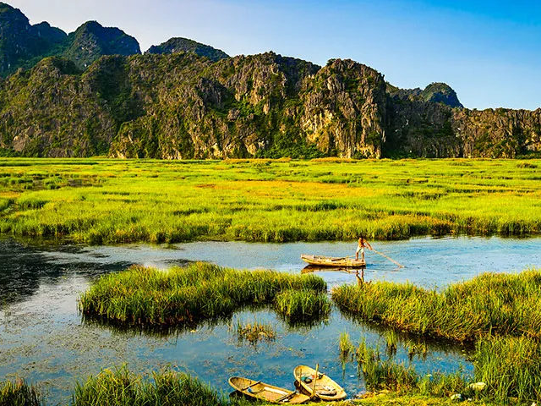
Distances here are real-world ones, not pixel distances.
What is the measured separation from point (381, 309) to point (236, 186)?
46887mm

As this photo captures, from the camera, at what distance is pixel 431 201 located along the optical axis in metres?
43.0

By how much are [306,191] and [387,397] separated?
1754 inches

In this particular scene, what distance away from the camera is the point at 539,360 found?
10312 mm

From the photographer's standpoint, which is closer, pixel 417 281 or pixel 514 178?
pixel 417 281

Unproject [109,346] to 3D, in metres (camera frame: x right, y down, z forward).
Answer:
(-4.52, 4.02, 13.18)

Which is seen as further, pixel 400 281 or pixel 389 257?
pixel 389 257

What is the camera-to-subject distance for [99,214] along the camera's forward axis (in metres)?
34.2

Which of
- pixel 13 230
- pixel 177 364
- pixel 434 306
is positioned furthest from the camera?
pixel 13 230

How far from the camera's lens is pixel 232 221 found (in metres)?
33.3

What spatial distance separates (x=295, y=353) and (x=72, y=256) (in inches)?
639

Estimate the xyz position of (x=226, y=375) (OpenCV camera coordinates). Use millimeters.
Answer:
(-1073, 4185, 11367)

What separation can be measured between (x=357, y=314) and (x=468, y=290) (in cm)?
409

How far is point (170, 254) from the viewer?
83.9 ft

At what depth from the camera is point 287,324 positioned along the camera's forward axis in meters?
15.1

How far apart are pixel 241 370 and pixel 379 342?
4130mm

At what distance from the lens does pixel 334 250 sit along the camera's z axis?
2683 cm

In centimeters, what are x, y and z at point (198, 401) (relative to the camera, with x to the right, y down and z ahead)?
(-142, 390, 925)

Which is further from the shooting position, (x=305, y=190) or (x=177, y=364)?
(x=305, y=190)

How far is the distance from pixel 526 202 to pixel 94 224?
36.1 m

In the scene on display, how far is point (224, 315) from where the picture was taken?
15742 mm

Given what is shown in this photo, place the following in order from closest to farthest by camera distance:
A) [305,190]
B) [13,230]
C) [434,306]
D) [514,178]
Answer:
1. [434,306]
2. [13,230]
3. [305,190]
4. [514,178]

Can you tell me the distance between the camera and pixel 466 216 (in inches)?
1356
